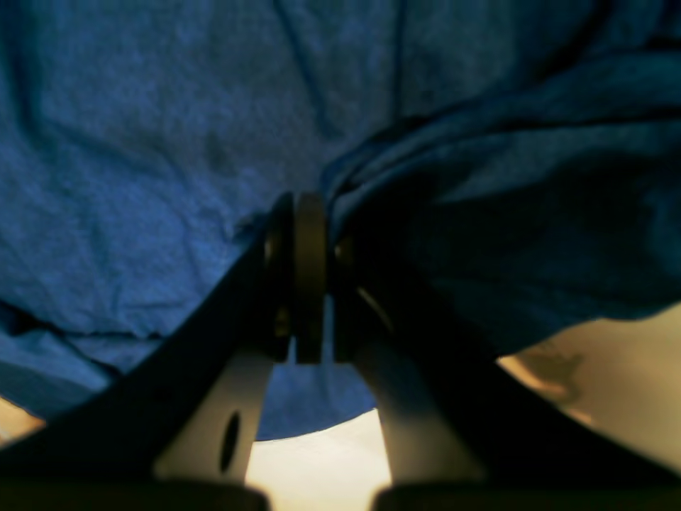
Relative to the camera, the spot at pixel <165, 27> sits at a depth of 4in.
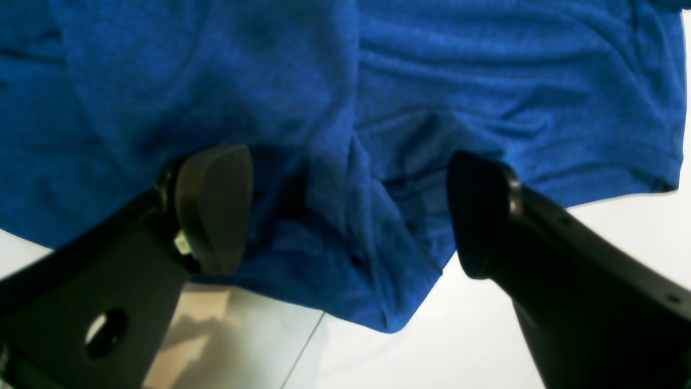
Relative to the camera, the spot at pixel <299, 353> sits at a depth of 8in.
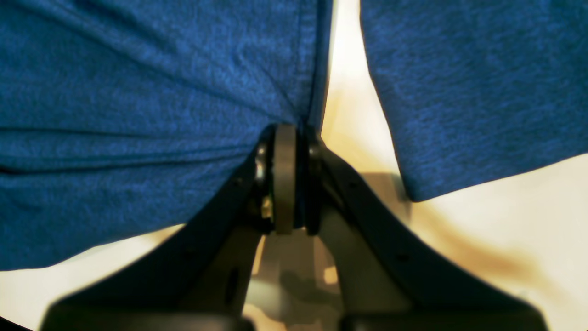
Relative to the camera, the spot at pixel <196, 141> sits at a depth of 5in.
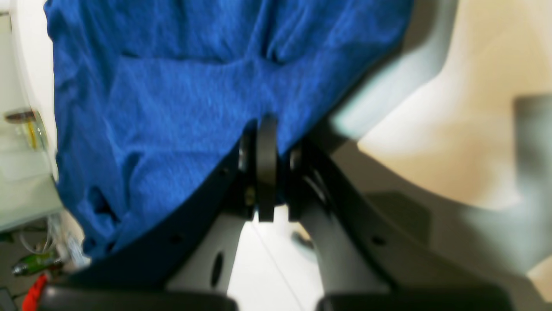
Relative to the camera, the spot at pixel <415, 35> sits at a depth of 3in.
